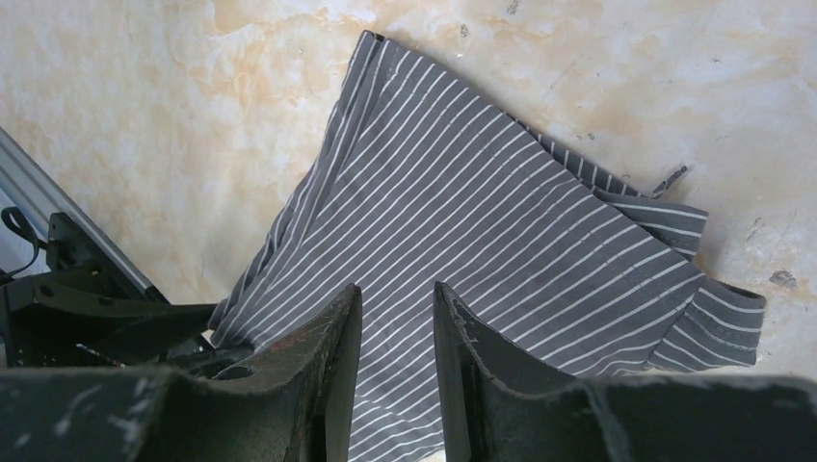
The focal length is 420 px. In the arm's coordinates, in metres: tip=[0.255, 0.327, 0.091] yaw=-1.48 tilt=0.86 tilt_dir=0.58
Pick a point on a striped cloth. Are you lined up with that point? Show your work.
Striped cloth: at (440, 196)
Where the gripper would land, going straight down: (471, 255)
Gap right in the image ≈ -0.017 m
Gap up in the image ≈ 0.031 m
Image right, in the arm's axes = (cos(yaw), sin(yaw)) = (cos(-1.48), sin(-1.48)) = (0.091, -0.996)
Image up, in the arm's axes = (-sin(yaw), cos(yaw)) = (0.996, 0.091)
Move = gap right · image right + gap up · image up = -0.017 · (0.091, -0.996) + 0.031 · (0.996, 0.091) = (0.029, 0.020) m
Target = tip + move = (0.255, 0.327) + (0.029, 0.020) = (0.284, 0.347) m
Distance to move = √(0.029² + 0.020²) = 0.035 m
Lined up (within 0.02 m)? 0.035 ≥ 0.02, so no
